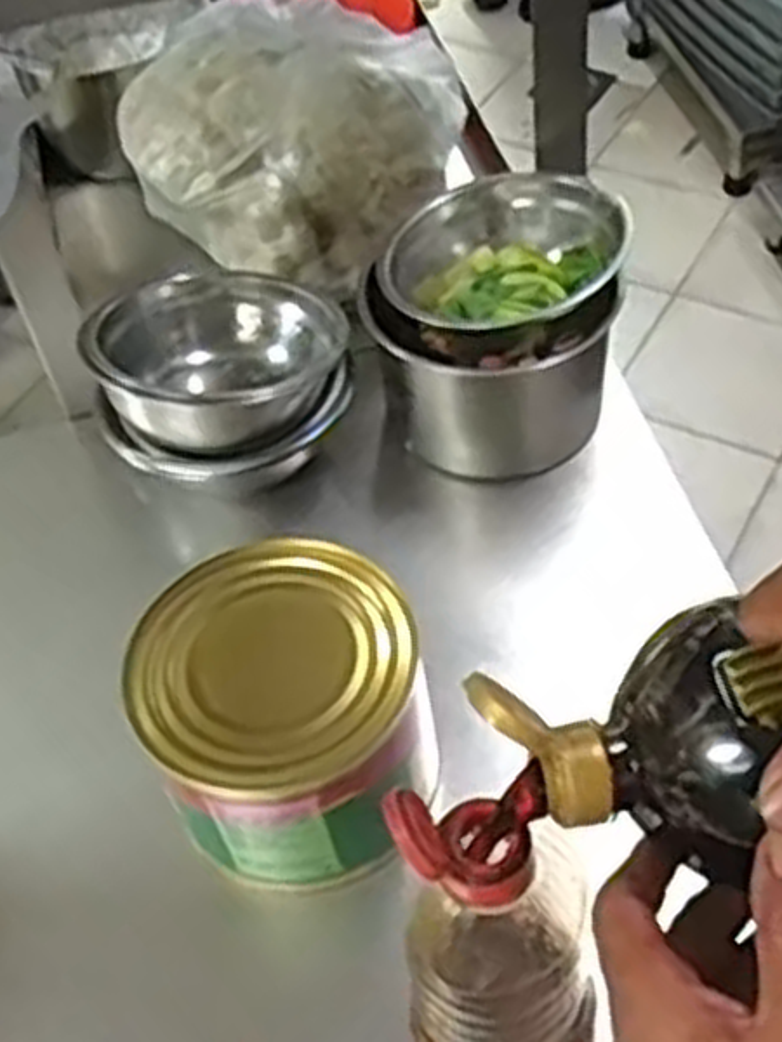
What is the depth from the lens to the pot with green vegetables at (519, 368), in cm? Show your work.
Edge pixels: (494, 174), (494, 481)
Real size parallel to the image plane: about 21.4 cm
Apparent size = 481 - 174 = 307 px
Focal length: about 1270 px
Depth = focal length * real size / apparent size = 1270 * 21.4 / 307 = 88.5 cm
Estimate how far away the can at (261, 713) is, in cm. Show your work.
Edge pixels: (279, 538), (279, 888)
Real size parallel to the image plane: about 19.2 cm
Apparent size = 888 - 538 = 350 px
Depth = focal length * real size / apparent size = 1270 * 19.2 / 350 = 69.7 cm
